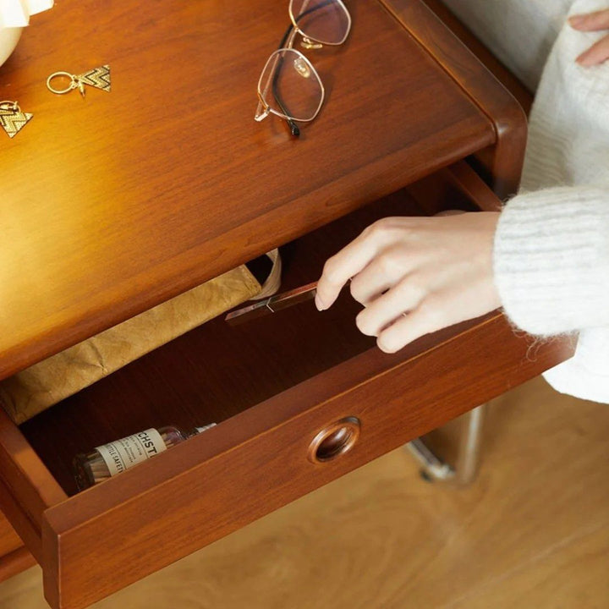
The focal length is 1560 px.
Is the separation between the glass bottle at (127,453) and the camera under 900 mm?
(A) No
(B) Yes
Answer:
A
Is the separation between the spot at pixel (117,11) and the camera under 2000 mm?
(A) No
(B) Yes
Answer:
B
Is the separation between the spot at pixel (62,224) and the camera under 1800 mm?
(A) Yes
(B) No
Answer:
A
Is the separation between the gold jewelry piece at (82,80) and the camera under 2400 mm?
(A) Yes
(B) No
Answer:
A
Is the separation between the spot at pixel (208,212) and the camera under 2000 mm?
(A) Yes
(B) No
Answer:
A
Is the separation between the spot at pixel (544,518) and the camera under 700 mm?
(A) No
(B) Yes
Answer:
A
